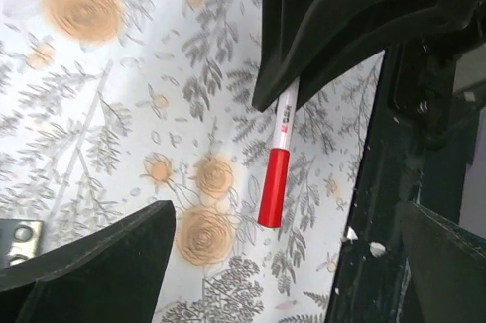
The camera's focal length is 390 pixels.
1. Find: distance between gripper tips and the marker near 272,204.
Close to 5.3 centimetres.
